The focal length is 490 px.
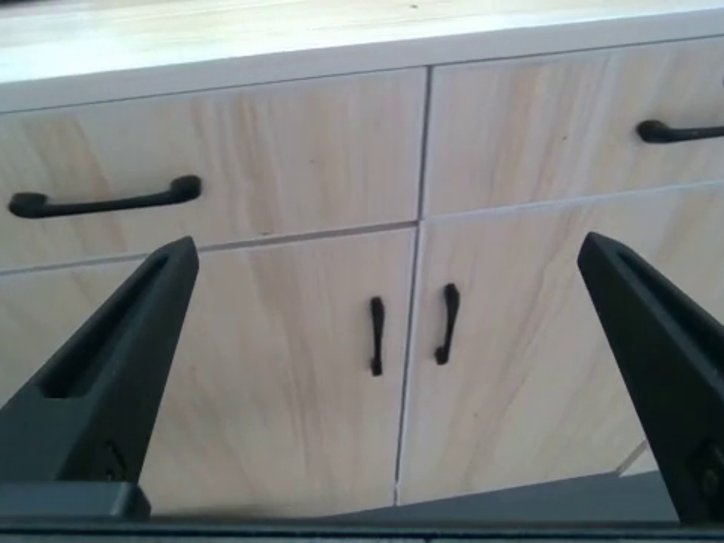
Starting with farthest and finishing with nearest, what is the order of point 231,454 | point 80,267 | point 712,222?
point 231,454
point 712,222
point 80,267

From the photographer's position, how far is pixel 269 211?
1.307ft

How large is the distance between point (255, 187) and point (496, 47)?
19.6 centimetres

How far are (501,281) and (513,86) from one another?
0.247 m

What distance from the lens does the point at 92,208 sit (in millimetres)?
348

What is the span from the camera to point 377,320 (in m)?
0.539

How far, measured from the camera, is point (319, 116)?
1.108 feet

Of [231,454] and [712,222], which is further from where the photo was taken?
[231,454]

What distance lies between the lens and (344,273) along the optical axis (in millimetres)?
482

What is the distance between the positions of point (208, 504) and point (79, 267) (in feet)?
2.182

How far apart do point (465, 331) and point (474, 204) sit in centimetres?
21.2

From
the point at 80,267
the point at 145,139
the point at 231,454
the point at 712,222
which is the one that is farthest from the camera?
the point at 231,454

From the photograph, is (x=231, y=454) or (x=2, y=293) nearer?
(x=2, y=293)

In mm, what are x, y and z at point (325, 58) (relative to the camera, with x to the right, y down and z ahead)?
(-23, -132, 305)

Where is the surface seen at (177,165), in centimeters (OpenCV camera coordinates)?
(-13.0, -7.5, 34.5)

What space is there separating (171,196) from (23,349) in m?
0.282

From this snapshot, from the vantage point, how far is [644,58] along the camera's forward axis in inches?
14.38

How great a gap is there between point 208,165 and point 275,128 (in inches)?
2.19

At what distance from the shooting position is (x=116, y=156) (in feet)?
1.082

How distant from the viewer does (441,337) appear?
608 mm

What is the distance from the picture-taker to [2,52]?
287 millimetres

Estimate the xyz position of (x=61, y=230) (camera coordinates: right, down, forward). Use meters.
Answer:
(-0.230, -0.032, 0.374)
